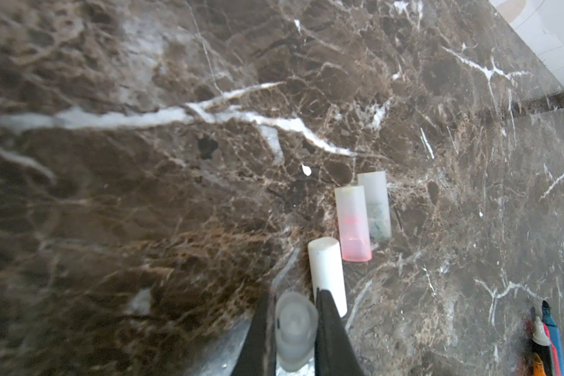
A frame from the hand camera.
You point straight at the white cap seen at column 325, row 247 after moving 0.5 inches right and 0.3 inches up.
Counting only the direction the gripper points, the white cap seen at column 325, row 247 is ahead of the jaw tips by 0.8 inches.
